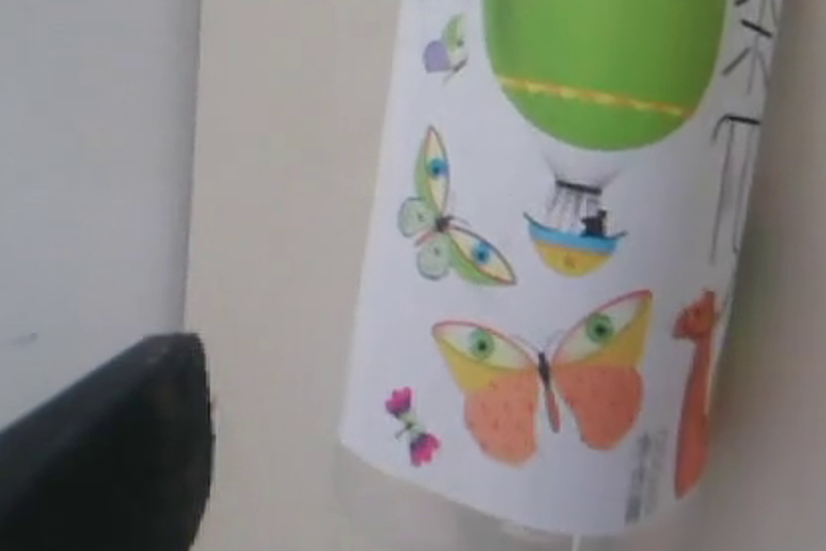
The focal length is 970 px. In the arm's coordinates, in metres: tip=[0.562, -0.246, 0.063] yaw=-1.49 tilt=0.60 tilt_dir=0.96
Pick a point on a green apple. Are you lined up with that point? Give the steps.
Green apple: at (595, 117)
Where the gripper would land if lowered straight down: (685, 349)
Error right in the image ≈ -0.009 m
Error up in the image ≈ 0.037 m
Image right, in the arm's axes = (cos(yaw), sin(yaw)) = (cos(-1.49), sin(-1.49)) = (0.081, -0.997)
Image up, in the arm's axes = (-sin(yaw), cos(yaw)) = (0.997, 0.081)
Move = error right × image right + error up × image up = -0.009 × (0.081, -0.997) + 0.037 × (0.997, 0.081) = (0.036, 0.012) m
Goal = tip + move = (0.562, -0.246) + (0.036, 0.012) = (0.598, -0.234) m
Distance to move = √(0.036² + 0.012²) = 0.038 m
Lined up (within 0.02 m)? 0.038 ≥ 0.02, so no
